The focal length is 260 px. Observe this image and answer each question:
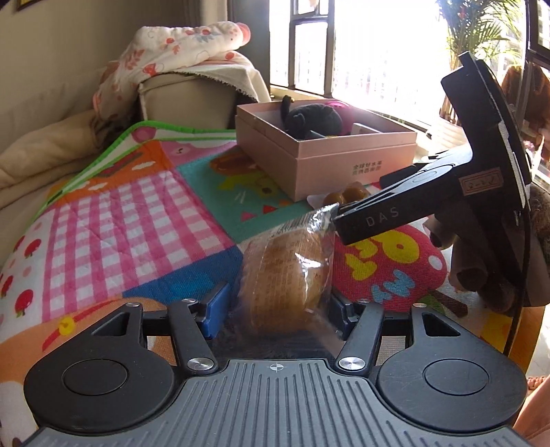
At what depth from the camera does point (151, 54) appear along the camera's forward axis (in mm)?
412

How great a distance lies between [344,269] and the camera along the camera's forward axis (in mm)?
202

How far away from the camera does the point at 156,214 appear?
259 millimetres

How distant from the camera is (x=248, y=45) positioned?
34.55 inches

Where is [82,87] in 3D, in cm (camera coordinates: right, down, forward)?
(-74.1, -53.4, 66.6)

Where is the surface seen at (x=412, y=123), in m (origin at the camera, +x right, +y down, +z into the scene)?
(1.176, -0.884, 1.854)

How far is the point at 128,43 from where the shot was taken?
0.81 metres

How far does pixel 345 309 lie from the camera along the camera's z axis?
9.9cm

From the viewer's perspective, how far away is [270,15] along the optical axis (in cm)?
87.1

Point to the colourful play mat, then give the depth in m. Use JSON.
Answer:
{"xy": [138, 220], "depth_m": 0.250}

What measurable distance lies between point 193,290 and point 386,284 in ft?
0.49

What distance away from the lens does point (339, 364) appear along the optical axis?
0.200ft

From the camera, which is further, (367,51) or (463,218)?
(367,51)

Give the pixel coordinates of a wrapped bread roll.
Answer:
[287, 279]

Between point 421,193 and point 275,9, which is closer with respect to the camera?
point 421,193

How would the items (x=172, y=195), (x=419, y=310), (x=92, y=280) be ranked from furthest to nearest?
1. (x=172, y=195)
2. (x=92, y=280)
3. (x=419, y=310)

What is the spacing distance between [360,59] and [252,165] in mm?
2562

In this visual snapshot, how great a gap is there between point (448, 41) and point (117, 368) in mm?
2001

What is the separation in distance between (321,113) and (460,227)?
0.29 meters
